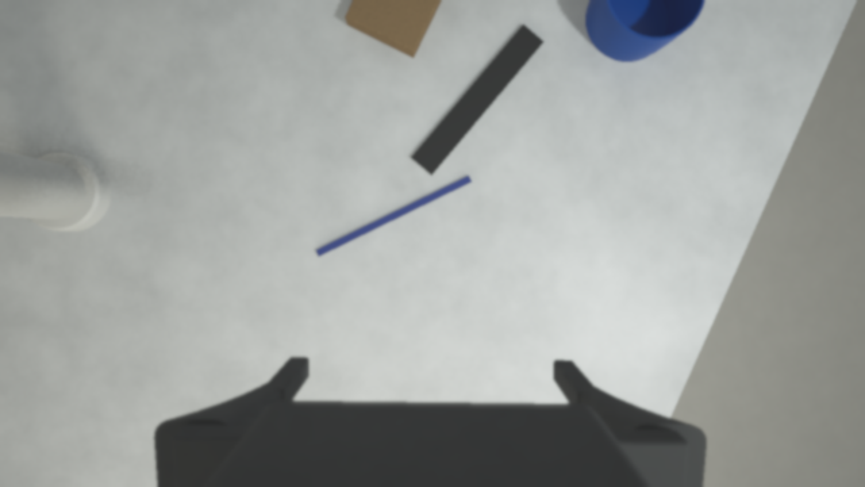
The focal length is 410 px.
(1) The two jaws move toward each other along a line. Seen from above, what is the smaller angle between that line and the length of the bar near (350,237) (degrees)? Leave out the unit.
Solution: 27
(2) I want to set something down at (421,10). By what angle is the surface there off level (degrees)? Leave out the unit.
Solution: 0
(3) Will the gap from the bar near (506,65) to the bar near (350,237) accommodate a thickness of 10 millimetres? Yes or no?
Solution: Yes
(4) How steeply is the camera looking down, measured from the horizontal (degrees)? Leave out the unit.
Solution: 88
